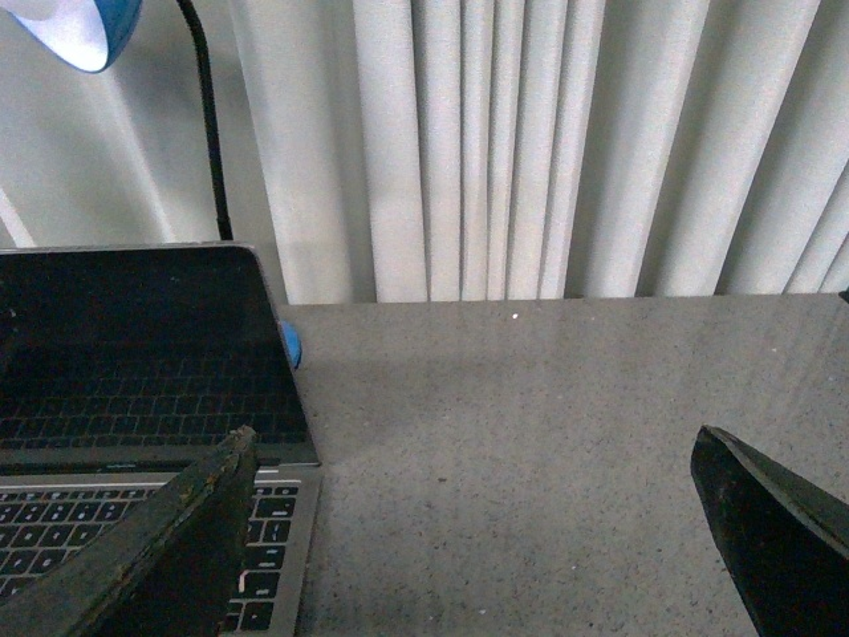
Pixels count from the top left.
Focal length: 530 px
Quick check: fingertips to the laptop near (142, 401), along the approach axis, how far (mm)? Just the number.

200

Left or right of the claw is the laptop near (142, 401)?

left

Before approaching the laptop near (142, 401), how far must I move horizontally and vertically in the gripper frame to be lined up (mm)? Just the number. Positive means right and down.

-197, 149

